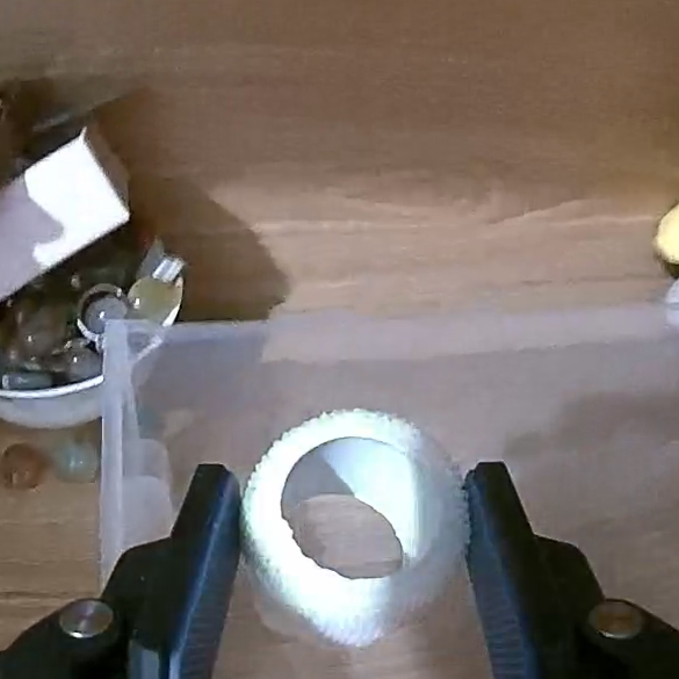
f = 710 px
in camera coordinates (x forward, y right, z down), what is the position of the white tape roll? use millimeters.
122, 1, 26

